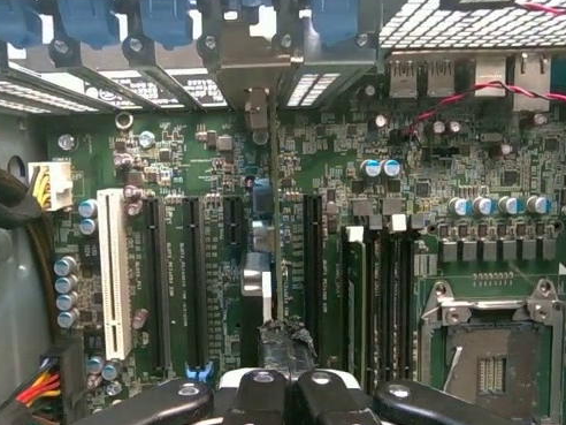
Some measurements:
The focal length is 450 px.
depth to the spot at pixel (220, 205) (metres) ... 0.234
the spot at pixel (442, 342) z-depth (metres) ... 0.247
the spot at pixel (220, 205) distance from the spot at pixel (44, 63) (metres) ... 0.124
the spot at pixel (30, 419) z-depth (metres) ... 0.193
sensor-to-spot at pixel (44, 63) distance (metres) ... 0.121
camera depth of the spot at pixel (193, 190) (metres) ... 0.233
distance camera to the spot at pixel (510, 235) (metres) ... 0.242
